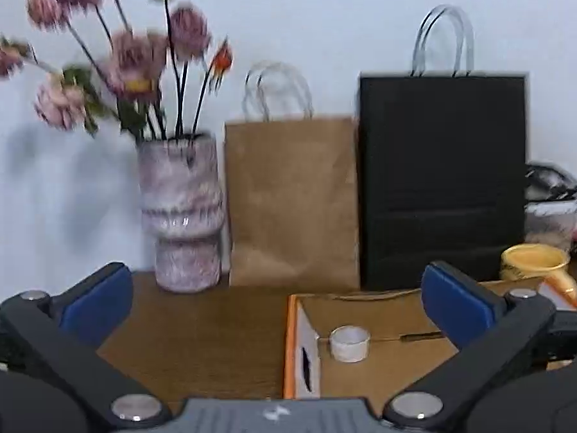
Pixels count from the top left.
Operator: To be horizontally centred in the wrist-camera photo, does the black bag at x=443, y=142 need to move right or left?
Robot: Left.
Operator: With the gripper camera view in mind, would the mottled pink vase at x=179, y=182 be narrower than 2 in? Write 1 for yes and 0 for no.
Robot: 0
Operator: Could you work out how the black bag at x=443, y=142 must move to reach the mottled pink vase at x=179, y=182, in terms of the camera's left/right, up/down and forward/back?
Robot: Left 15.2 in / down 2.3 in / forward 0.8 in.
